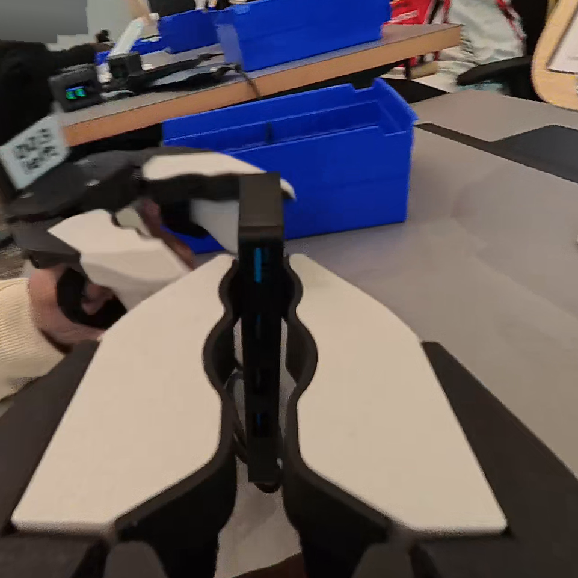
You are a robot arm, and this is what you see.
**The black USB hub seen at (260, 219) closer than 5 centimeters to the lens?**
No

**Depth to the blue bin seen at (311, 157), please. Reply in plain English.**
That's 44.7 centimeters.

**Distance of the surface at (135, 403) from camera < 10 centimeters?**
Yes

